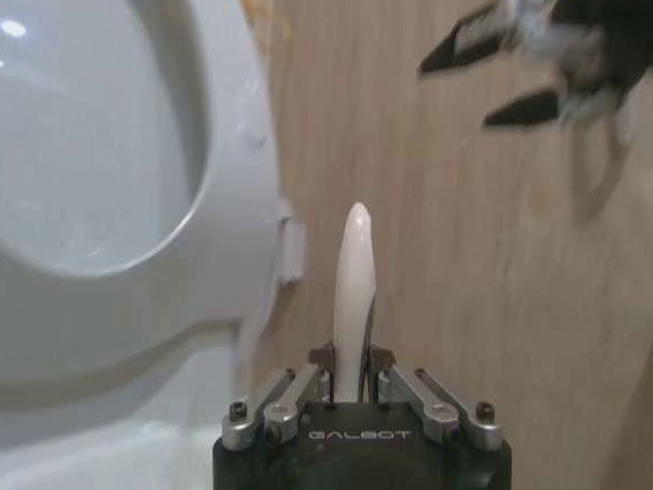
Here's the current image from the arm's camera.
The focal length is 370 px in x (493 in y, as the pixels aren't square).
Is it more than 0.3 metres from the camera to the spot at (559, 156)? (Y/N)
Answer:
Y.
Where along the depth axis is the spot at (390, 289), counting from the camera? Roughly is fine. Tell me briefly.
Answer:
Roughly 0.69 metres from the viewpoint.
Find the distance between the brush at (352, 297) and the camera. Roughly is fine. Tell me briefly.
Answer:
Roughly 0.18 metres from the viewpoint.
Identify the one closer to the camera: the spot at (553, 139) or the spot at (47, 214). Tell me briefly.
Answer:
The nearer one is the spot at (47, 214).
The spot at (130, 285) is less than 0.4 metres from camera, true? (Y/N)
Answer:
Y.
